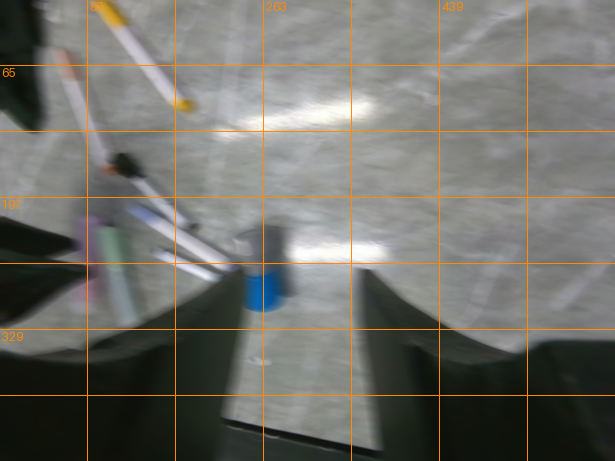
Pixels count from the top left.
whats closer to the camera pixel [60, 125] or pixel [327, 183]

pixel [327, 183]

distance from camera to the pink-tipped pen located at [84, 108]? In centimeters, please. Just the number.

35.7

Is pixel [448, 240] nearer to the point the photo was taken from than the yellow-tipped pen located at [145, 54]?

yes

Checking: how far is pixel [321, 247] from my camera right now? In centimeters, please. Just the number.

30.0

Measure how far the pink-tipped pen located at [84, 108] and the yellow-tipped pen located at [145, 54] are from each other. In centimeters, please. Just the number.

9.3

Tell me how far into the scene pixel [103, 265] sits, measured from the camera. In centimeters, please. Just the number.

41.3

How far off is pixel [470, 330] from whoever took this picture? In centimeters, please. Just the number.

26.7

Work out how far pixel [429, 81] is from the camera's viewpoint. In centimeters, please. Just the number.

24.2

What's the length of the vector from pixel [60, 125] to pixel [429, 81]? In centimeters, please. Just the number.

36.9

